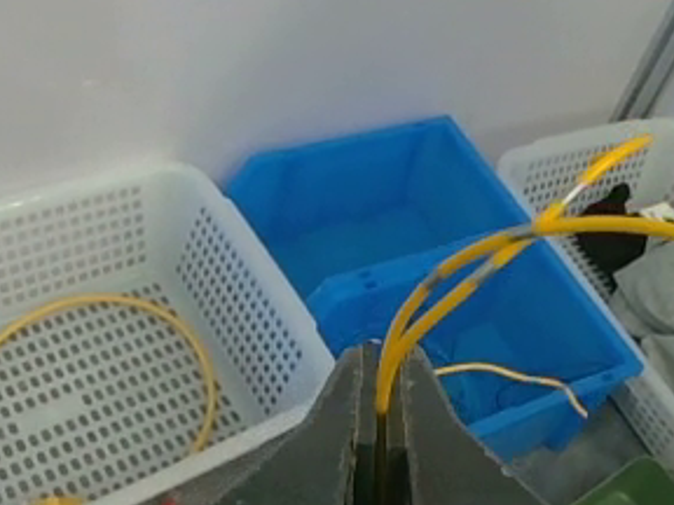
Q: What's the distance from my viewpoint to point (232, 389), in mm? A rough figure will do.
A: 744 mm.
Q: I'm wondering how far point (626, 312) is from point (122, 61). Answer in mm. A rough figure will do.
A: 493 mm.
Q: How far into the scene is point (263, 398), counting from the camera, in mm? A rough figure will do.
A: 719 mm.
